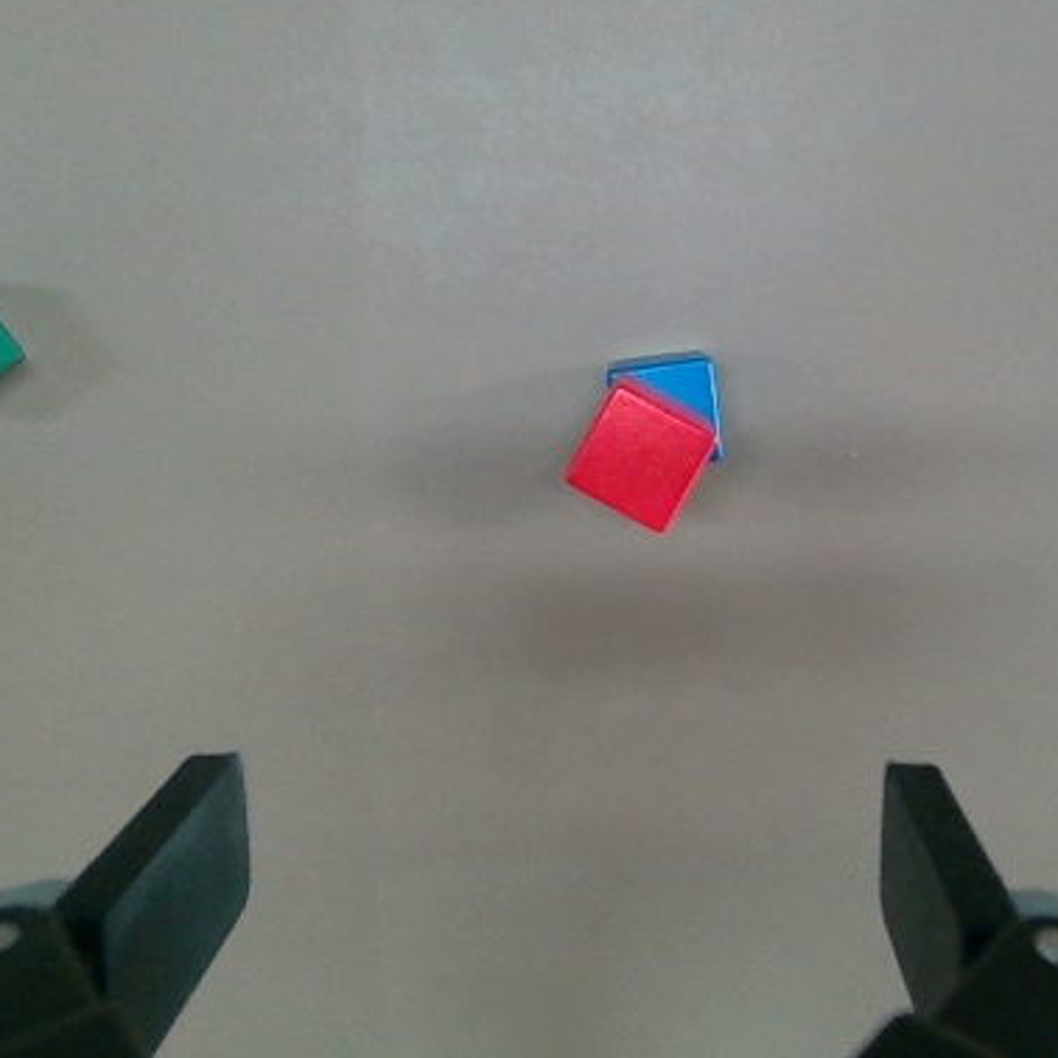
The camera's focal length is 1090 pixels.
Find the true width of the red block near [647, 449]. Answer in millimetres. approximately 51 mm
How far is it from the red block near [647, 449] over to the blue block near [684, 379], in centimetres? approximately 5.5 cm
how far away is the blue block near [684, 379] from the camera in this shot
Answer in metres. approximately 0.506 m
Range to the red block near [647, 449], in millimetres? approximately 464 mm
